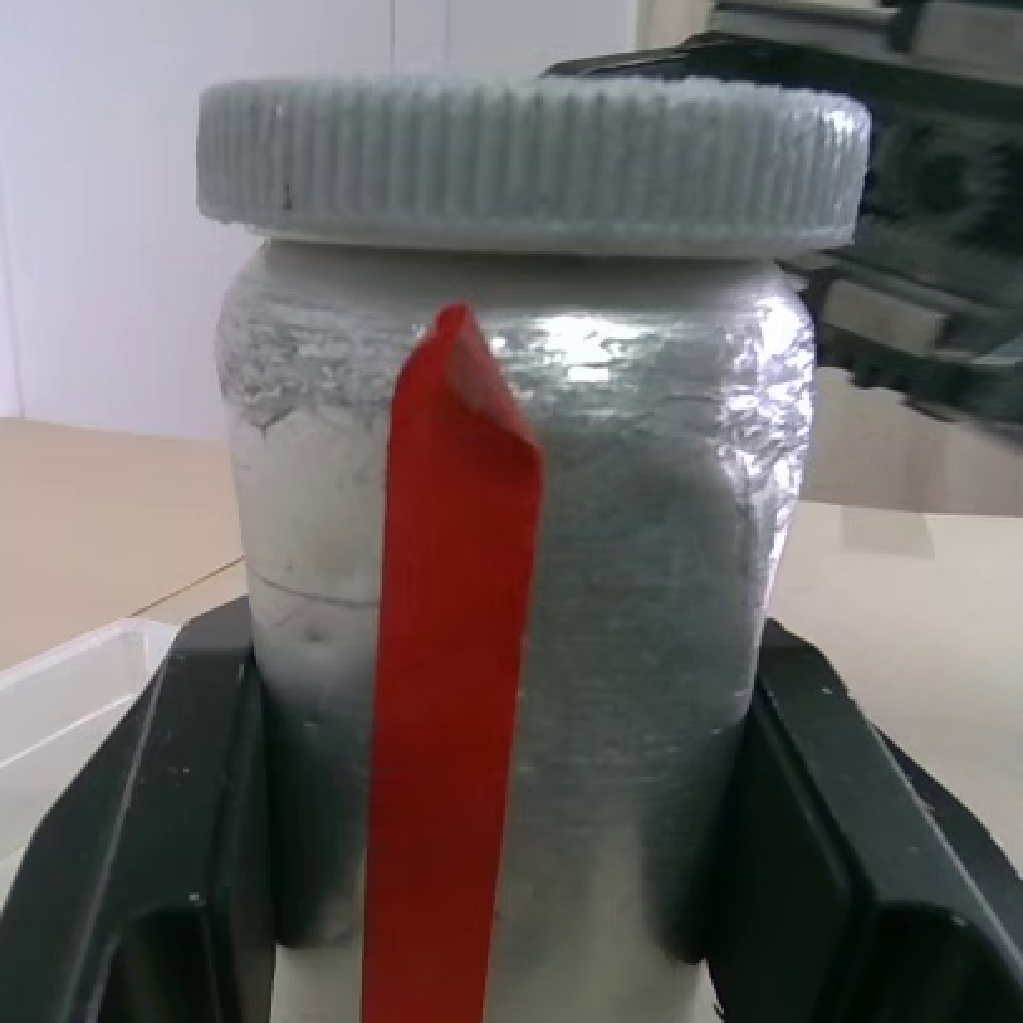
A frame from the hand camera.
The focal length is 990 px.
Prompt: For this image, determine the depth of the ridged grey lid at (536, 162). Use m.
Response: Approx. 0.057 m

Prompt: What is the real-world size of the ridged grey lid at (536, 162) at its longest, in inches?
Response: Approx. 1.7 in

